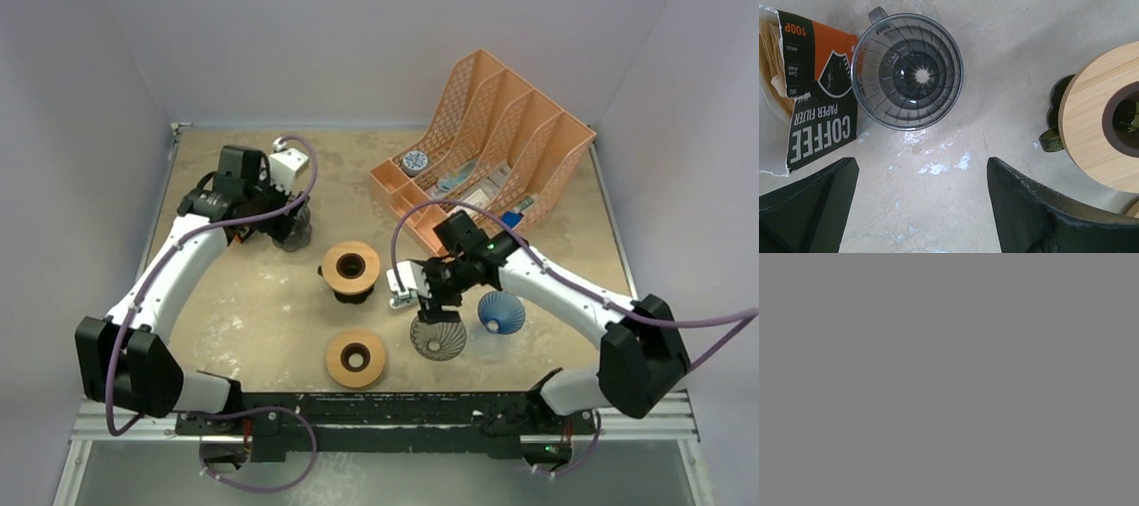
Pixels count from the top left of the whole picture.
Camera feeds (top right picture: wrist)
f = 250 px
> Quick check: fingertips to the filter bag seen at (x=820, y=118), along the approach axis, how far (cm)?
Still 8.8 cm.
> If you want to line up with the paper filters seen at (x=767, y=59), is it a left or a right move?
For the paper filters seen at (x=767, y=59), it's left.
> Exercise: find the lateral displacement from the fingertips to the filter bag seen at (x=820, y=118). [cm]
Just about 10.3 cm to the left.
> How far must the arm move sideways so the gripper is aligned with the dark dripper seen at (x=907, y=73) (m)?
Maybe 0.021 m to the left.
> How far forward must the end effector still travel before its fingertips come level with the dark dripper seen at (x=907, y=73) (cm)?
16.4 cm.
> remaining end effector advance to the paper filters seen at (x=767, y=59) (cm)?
I'd say 10.7 cm.
